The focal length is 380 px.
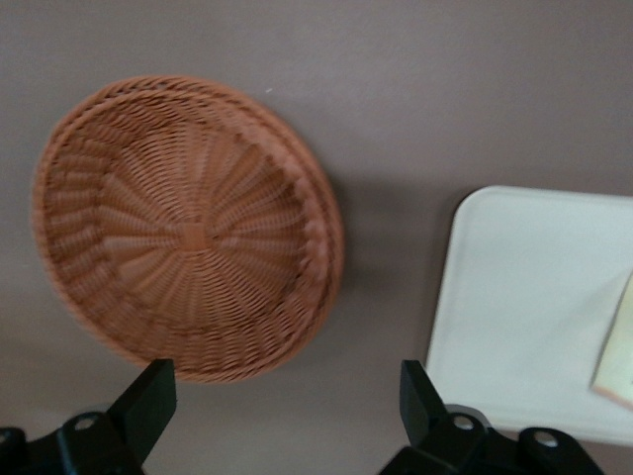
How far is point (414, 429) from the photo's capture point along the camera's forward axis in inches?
4.87

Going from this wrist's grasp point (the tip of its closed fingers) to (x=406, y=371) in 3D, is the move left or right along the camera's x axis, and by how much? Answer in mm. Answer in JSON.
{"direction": "right", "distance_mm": 43}

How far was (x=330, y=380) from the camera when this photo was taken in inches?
17.37

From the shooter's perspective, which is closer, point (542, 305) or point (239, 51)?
point (239, 51)

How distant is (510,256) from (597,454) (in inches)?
10.60

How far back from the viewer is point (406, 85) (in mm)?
340

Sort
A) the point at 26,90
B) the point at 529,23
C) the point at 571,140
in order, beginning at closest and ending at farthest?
the point at 529,23, the point at 571,140, the point at 26,90

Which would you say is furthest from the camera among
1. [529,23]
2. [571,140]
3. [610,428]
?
[610,428]

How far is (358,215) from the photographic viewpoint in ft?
1.25

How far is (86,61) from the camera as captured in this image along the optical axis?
361 millimetres

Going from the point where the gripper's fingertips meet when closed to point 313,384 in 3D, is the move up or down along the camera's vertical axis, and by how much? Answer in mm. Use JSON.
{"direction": "down", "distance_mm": 112}

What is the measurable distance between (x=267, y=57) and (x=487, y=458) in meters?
0.34

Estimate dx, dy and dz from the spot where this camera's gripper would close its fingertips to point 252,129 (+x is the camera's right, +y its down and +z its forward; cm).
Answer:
(-4.4, -14.9, 16.2)

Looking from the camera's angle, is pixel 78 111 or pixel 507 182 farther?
pixel 507 182

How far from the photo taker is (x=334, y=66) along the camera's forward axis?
34.1 centimetres

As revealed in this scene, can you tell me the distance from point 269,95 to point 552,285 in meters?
0.33

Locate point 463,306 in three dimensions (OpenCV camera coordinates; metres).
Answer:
(0.149, 0.066, 0.397)

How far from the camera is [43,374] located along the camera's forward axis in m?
0.48

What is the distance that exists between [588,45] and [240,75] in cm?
29.8

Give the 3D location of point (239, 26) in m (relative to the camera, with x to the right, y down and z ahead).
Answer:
(-0.070, -0.192, 0.338)

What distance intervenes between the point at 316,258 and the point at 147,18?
0.27 m

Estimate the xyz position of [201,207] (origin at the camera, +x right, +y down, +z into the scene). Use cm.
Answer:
(-11.8, -3.5, 38.2)

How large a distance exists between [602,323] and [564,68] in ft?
0.82

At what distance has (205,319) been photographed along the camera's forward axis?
0.42 metres

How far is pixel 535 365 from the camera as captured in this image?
0.41 metres

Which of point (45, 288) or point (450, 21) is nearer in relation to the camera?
point (450, 21)

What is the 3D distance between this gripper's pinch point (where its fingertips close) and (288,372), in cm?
29.8
